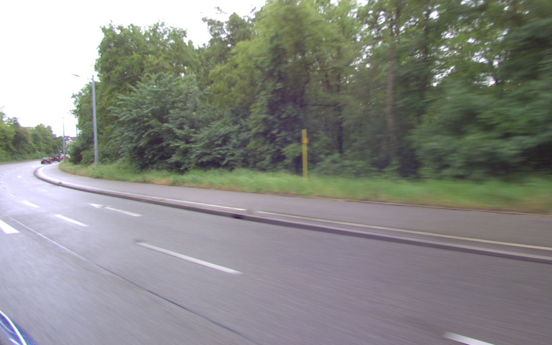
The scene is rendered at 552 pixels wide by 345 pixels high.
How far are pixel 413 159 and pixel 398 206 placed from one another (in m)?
5.90

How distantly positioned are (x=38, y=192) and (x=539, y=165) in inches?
961

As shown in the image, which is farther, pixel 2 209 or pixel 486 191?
pixel 2 209

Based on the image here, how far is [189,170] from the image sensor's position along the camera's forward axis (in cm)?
2042

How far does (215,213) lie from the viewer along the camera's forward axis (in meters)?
10.3

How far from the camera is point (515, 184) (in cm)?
923

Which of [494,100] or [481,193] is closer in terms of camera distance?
[481,193]

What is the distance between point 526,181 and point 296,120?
12.4 metres

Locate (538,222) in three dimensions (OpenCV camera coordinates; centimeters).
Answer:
(534, 99, 680)

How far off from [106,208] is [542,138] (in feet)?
45.4

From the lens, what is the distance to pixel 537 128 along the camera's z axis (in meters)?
9.03

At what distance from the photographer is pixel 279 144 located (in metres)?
18.3

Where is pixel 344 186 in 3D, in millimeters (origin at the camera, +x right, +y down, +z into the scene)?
(2259, 444, 11264)

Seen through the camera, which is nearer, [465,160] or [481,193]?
[481,193]

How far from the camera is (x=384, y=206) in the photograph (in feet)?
31.1

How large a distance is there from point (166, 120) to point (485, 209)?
2170 cm

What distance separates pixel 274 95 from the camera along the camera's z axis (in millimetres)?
18033

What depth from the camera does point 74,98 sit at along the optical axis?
63.2 m

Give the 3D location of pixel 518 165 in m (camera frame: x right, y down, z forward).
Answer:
(7.52, -0.19, 10.34)

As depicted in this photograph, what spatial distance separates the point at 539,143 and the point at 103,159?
39.5 metres

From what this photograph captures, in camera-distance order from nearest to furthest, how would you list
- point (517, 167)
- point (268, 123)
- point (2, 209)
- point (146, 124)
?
1. point (517, 167)
2. point (2, 209)
3. point (268, 123)
4. point (146, 124)

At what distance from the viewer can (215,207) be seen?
1085 centimetres

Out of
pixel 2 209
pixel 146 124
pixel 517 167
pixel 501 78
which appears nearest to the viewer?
pixel 517 167
